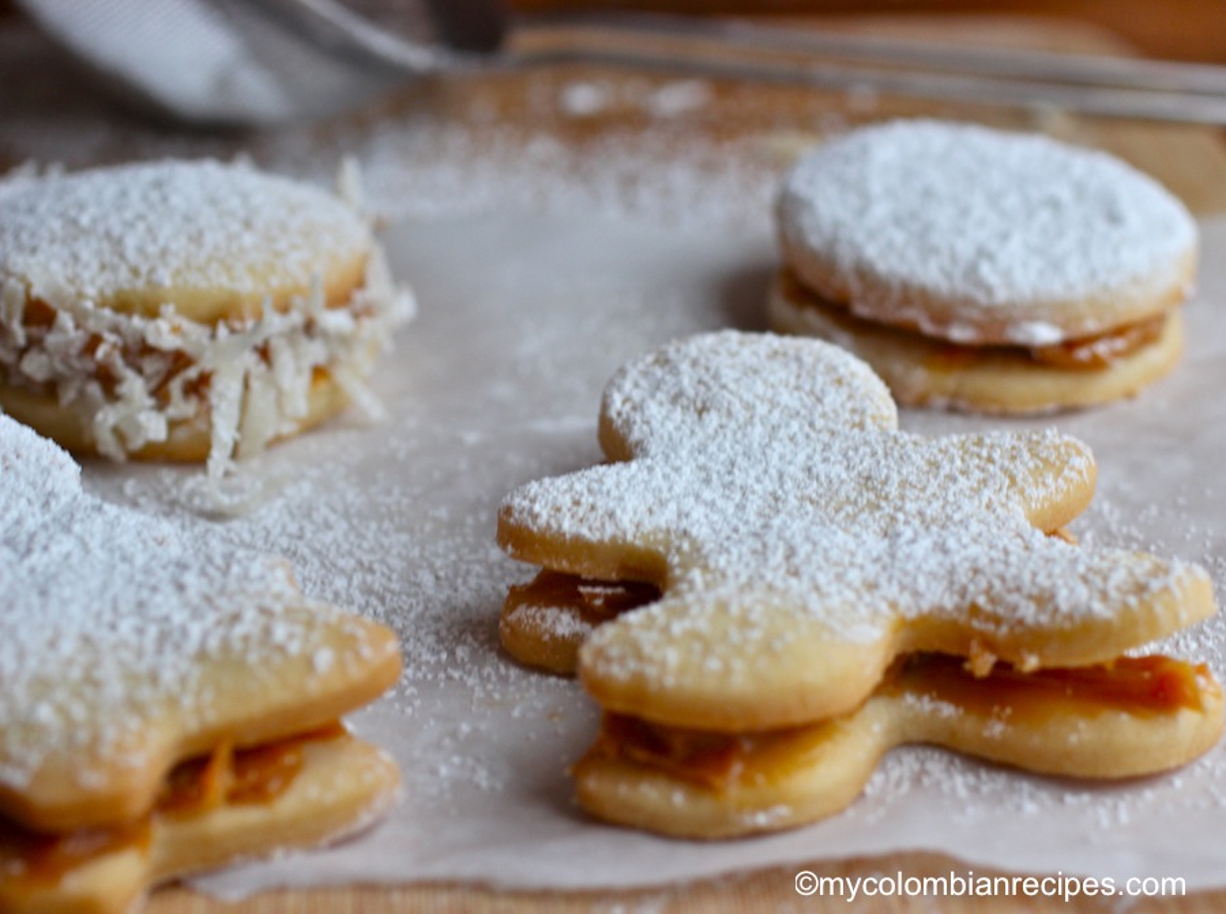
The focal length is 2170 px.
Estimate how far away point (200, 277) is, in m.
0.271
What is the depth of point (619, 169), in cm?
37.2
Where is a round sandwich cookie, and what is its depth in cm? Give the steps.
Pixel: (982, 267)
Edge pixels: (778, 226), (1183, 300)
Span in the image = sqrt((1183 - 778)^2 + (300 - 226)^2) = 412 px
True span ≈ 5.5 cm
Depth = focal length * true span / span in the image = 2170 * 5.5 / 412 = 29.0 cm
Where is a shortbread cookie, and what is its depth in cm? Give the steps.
Pixel: (837, 565)
Edge pixels: (510, 495), (1207, 615)
Span in the image = sqrt((1207 - 510)^2 + (615 - 495)^2) = 707 px
True span ≈ 7.2 cm
Depth = focal length * true span / span in the image = 2170 * 7.2 / 707 = 22.1 cm
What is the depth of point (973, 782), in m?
0.216
